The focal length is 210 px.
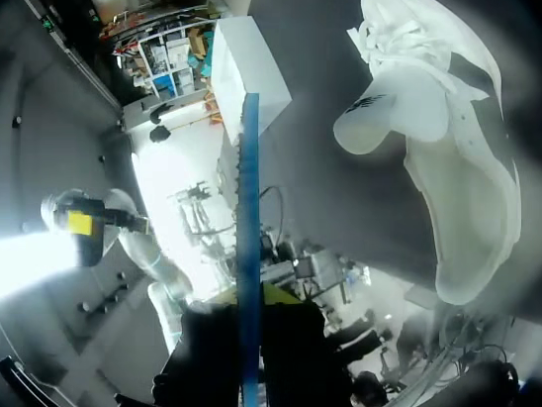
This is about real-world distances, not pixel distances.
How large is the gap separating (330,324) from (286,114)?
351.0cm

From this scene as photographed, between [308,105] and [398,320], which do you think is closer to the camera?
[308,105]

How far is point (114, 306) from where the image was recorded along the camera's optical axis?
2043 millimetres

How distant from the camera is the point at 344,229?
1.434ft

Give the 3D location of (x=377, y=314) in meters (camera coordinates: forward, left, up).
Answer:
(1.631, -1.052, -1.061)

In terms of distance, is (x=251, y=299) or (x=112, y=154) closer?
(x=251, y=299)

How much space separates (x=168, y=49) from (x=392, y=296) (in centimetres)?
434.5

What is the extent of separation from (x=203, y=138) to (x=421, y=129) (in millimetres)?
4877

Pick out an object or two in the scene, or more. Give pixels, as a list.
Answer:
- insole [471, 213]
- shoe [441, 154]

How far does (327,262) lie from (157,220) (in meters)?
3.68

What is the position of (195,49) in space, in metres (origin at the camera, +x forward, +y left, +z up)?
(2.413, 1.111, 2.388)

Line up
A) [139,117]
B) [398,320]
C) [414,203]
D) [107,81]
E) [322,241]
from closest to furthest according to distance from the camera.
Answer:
[414,203]
[322,241]
[398,320]
[107,81]
[139,117]

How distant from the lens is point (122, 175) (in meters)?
3.86

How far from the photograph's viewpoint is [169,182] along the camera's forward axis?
4203 mm

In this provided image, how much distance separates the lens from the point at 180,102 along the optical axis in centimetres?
428.6

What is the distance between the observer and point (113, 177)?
371.6 centimetres

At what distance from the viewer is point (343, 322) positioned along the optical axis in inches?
97.84

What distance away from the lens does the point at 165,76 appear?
331.4 cm
